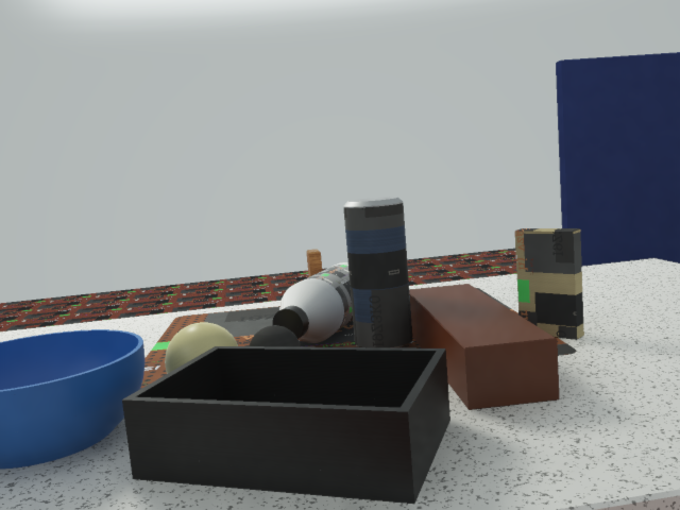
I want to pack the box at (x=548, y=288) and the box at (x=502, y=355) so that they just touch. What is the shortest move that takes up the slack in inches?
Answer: 1.3 inches
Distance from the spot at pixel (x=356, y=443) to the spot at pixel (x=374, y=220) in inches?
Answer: 10.5 inches
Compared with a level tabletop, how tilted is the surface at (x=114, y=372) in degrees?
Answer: 88°
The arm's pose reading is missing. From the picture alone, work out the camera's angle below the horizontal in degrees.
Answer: 8°
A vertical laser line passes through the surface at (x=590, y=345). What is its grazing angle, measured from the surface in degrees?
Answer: 90°
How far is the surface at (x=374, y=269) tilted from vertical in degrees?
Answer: 0°
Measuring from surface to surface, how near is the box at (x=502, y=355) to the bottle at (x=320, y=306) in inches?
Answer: 2.1 inches
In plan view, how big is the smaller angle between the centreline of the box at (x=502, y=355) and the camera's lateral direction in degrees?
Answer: 85°
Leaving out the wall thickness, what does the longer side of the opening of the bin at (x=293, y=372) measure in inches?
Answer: 6.1 inches
